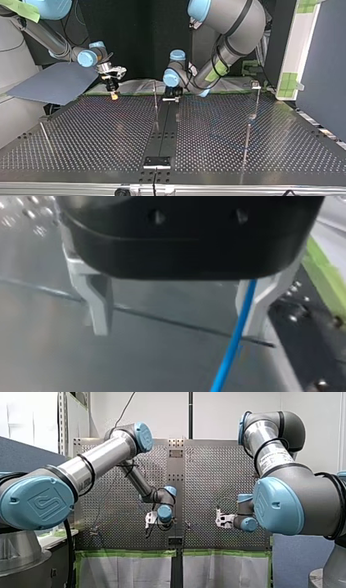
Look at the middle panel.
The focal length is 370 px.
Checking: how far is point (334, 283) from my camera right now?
About 15.5 in
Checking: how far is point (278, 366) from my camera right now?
About 9.9 in
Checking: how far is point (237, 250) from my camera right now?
About 3.4 in
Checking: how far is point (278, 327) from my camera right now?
About 11.0 in
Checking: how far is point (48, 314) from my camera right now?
About 7.7 in
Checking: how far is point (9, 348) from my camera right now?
About 6.7 in
